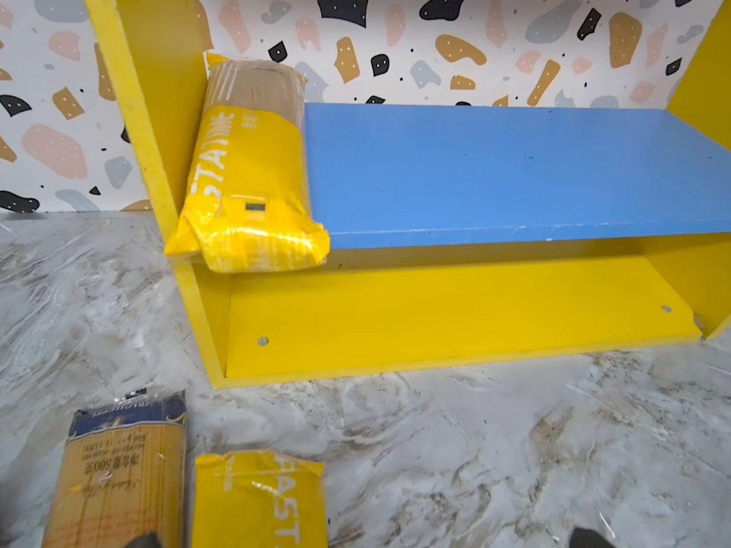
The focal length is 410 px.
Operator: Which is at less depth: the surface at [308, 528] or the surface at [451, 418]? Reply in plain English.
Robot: For the surface at [308, 528] versus the surface at [451, 418], closer to the camera is the surface at [308, 528].
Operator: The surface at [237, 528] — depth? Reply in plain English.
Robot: The range from the camera to the surface at [237, 528] is 23.4 cm.
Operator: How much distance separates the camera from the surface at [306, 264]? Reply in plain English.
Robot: The surface at [306, 264] has a depth from the camera of 22.2 cm.
